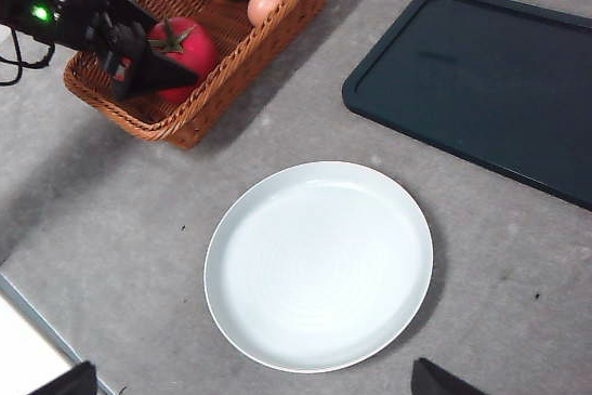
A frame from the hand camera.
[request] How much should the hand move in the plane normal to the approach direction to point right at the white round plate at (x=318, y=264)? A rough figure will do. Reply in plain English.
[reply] The sideways and vertical offset from the gripper's axis to the white round plate at (x=318, y=264) is 2 in to the right and 3 in down.
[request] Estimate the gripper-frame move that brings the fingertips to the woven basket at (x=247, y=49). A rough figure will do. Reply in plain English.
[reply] In gripper coordinates, the offset from the fingertips to the woven basket at (x=247, y=49) is 0 in to the left, 3 in up and 15 in forward.
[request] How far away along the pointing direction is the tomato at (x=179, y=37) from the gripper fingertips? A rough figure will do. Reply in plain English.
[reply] For the fingertips to be even with the tomato at (x=179, y=37), the arm must advance 16 in.
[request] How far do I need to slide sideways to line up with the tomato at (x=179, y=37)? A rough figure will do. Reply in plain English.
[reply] The side offset from the fingertips to the tomato at (x=179, y=37) works out to 3 in to the left.
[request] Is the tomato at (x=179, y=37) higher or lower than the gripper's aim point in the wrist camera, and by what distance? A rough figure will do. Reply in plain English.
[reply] In the end effector frame, the vertical misalignment between the approach axis and the tomato at (x=179, y=37) is 4 in up.
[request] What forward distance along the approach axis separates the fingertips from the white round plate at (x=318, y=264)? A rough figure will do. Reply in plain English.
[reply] Counting only the direction the gripper points, the white round plate at (x=318, y=264) is ahead of the jaw tips by 11 in.
